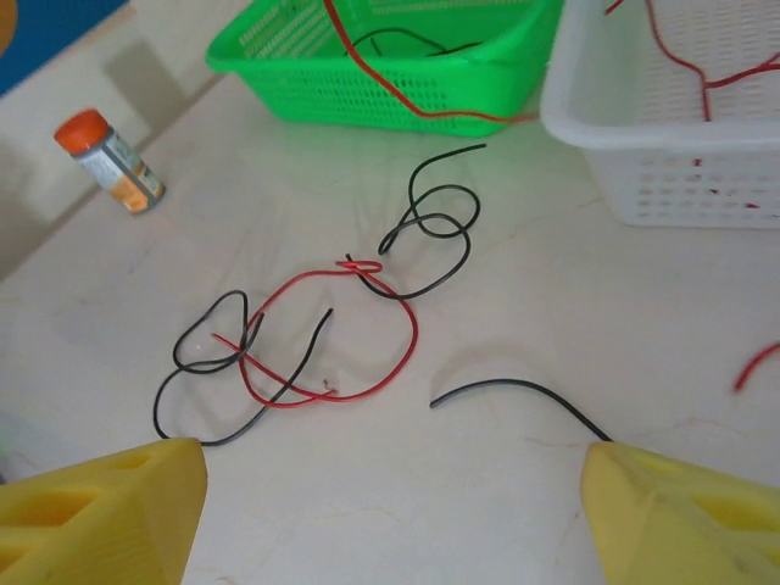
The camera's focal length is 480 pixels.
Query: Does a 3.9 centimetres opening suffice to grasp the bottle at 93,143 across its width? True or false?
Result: False.
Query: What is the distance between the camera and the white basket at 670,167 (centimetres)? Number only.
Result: 24.1
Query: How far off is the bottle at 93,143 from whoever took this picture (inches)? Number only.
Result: 19.0
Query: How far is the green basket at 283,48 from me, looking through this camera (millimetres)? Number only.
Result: 578
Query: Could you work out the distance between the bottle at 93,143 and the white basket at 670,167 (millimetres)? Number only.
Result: 514
